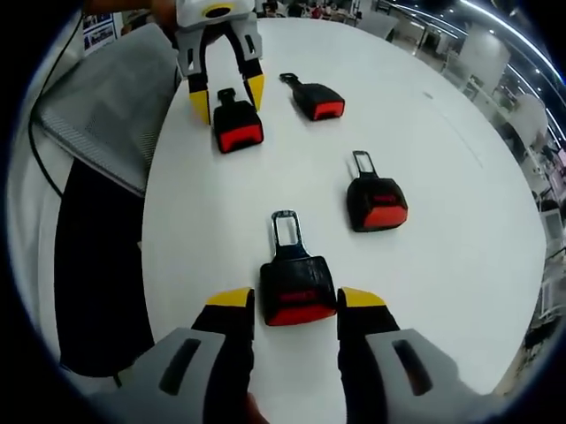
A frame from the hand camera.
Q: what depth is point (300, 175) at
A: Relative to the camera, point (300, 175) sits at a depth of 18.5 cm.
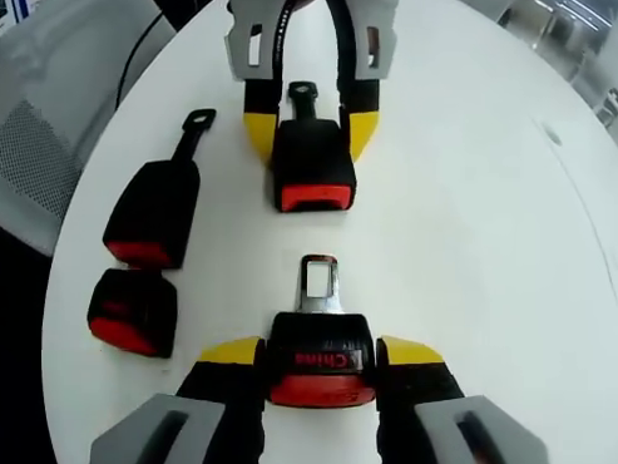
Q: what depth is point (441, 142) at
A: Relative to the camera, point (441, 142) sits at a depth of 22.0 cm.
